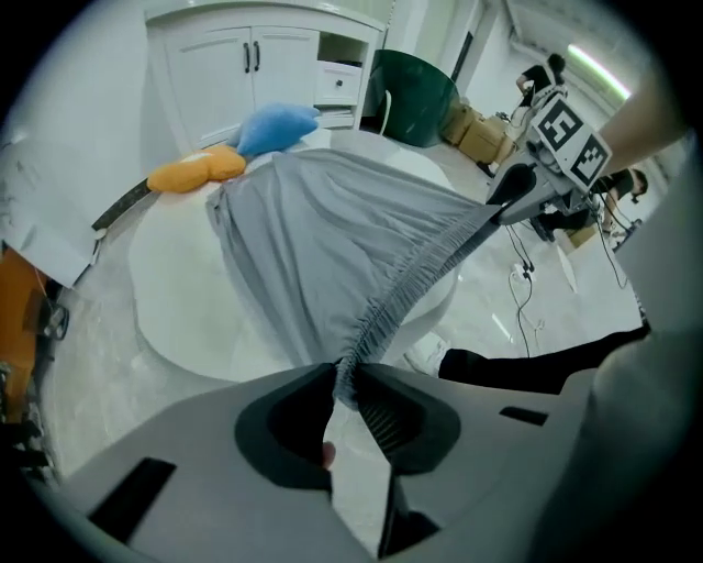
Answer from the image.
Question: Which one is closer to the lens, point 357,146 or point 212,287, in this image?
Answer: Point 212,287.

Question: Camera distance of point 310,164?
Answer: Around 31.1cm.

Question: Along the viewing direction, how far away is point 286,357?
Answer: Around 19.1cm.

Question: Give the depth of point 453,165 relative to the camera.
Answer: Around 112.9cm.

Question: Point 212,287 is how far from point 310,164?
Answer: Around 30.9cm.

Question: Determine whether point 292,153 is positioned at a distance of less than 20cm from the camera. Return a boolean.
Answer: False

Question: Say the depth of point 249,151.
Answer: Around 36.6cm.

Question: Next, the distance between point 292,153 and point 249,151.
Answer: Around 16.4cm.

